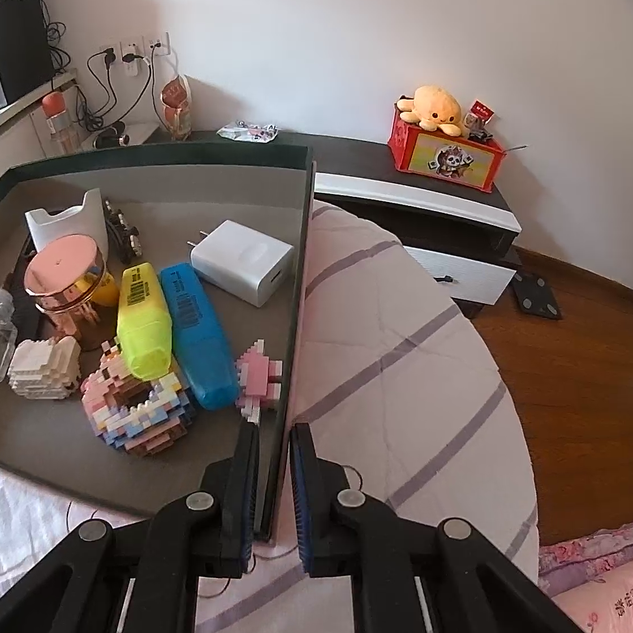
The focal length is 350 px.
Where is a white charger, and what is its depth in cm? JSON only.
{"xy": [235, 257], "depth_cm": 19.4}
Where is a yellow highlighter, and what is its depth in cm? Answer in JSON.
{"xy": [143, 318], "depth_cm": 14.7}
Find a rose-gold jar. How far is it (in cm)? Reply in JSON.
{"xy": [68, 280], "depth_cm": 14.6}
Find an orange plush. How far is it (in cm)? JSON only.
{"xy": [433, 106], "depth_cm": 70.1}
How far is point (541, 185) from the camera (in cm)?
94.9
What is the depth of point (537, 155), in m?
0.86
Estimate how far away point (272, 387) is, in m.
0.16
